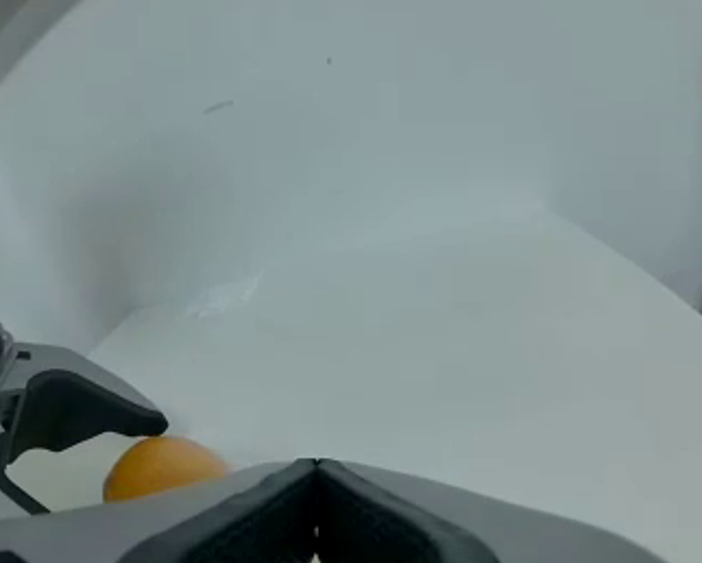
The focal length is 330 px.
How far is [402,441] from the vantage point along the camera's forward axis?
214 millimetres

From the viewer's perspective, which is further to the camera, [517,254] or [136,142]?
[136,142]

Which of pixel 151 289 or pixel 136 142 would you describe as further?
pixel 151 289

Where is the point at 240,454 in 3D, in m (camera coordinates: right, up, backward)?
(-0.087, -0.139, -0.235)

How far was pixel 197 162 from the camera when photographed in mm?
468

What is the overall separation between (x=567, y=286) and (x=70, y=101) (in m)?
0.771

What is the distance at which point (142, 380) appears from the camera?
1.194ft

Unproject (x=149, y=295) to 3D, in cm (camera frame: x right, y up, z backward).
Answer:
(-40.1, -2.6, -58.8)

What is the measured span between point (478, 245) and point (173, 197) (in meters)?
0.478

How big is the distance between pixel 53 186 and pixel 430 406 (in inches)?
29.07

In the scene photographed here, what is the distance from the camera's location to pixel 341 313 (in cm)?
38.4

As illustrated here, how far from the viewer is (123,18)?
0.361 meters

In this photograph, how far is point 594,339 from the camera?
23.5 centimetres

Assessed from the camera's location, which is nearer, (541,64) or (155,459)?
(155,459)

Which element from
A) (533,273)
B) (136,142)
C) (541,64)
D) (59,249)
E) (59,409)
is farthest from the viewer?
(59,249)

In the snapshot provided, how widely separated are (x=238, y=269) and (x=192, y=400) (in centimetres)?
28.3

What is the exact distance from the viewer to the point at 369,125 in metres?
0.438

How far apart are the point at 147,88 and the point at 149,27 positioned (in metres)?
0.094

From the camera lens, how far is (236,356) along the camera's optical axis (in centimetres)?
36.2

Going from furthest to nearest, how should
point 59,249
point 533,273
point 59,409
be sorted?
point 59,249 → point 533,273 → point 59,409

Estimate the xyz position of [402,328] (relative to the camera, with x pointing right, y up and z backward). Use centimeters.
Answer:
(5.2, -4.7, -32.8)

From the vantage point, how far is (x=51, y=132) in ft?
1.441

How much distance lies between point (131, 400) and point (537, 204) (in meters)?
0.558
